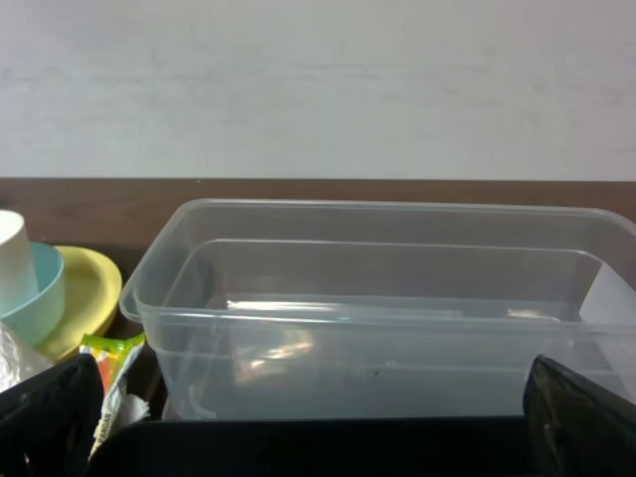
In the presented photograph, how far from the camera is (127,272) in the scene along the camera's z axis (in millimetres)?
417

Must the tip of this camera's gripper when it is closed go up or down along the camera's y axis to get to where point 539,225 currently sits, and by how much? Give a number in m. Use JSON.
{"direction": "up", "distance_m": 0.044}

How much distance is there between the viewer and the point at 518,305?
36.2cm

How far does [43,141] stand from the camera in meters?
0.603

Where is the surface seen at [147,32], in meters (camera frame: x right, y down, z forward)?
(-0.214, -0.259, 0.530)

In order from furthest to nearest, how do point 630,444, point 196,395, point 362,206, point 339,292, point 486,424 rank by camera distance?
point 339,292, point 362,206, point 196,395, point 486,424, point 630,444

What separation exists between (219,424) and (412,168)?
0.485 m

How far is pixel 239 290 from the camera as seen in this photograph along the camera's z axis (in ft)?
1.185

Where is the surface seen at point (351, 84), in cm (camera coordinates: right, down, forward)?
(4.4, -20.2, 56.2)

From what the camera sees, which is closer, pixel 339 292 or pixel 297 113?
pixel 339 292

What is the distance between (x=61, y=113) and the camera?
0.582m

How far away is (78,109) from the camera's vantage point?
0.579m

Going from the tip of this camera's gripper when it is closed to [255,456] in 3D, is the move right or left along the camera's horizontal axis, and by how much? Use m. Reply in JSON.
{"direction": "left", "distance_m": 0.030}

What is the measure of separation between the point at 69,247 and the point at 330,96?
1.201ft

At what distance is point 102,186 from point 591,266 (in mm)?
587

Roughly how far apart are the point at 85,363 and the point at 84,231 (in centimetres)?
45.7

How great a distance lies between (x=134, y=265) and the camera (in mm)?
428

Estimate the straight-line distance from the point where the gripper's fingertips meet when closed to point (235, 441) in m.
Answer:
0.150

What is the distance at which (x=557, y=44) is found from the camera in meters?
0.536

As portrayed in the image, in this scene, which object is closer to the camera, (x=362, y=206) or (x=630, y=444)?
(x=630, y=444)

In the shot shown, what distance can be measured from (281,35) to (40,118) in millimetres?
357

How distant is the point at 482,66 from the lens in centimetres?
55.1

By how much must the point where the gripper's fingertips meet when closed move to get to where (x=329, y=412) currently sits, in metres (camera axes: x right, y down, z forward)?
(0.009, 0.069, 0.161)

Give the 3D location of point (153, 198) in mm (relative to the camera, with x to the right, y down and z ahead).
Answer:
(-221, -54, 569)

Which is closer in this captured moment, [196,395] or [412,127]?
[196,395]

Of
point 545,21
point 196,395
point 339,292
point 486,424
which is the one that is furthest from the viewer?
point 545,21

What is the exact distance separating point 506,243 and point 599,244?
2.45 inches
